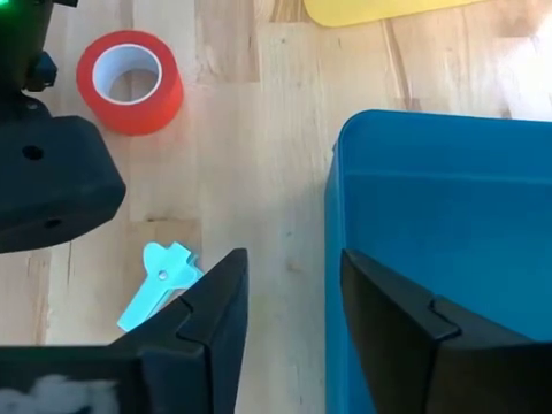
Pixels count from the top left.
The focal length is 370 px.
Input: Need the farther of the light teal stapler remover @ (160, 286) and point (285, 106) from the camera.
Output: point (285, 106)
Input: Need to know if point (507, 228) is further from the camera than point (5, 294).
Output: yes
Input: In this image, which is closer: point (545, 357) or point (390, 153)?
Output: point (545, 357)
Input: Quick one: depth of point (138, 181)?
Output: 23.7 cm
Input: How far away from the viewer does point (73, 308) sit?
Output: 21.5 cm
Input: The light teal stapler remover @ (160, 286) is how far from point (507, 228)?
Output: 22.0 cm
